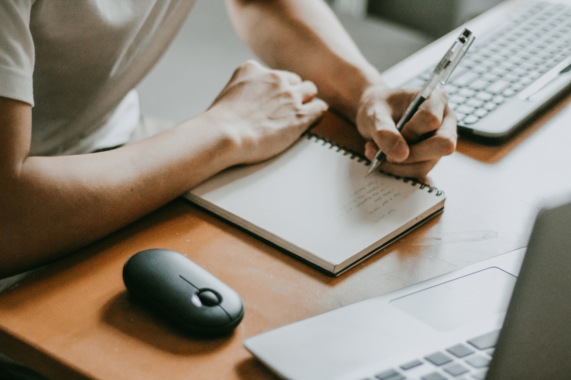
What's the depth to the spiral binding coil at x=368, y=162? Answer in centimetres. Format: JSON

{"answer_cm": 64.5}

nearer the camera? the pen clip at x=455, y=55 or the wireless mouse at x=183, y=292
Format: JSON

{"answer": "wireless mouse"}

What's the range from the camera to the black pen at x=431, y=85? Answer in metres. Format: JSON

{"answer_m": 0.641}

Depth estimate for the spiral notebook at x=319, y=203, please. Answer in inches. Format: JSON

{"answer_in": 23.3}

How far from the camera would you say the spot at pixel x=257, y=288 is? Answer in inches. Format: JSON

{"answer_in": 20.9}

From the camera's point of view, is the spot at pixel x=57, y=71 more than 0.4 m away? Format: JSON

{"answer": true}

